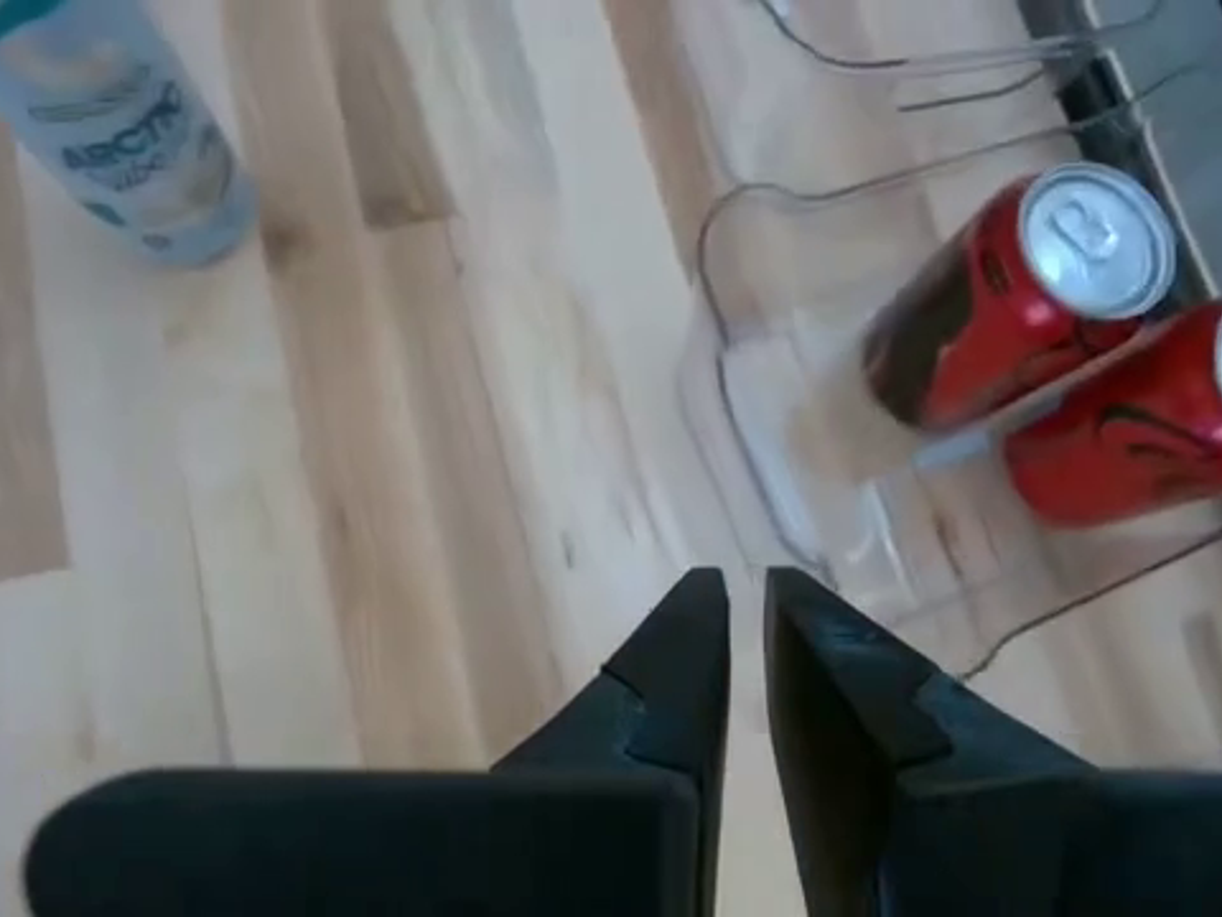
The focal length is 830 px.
length (the red soda can at (1034, 294)) (inches) ... 5.0
the red soda can at (1034, 294) width (real) (inches) ... 2.4
the red soda can at (1034, 294) distance from viewpoint (inches) ... 10.3
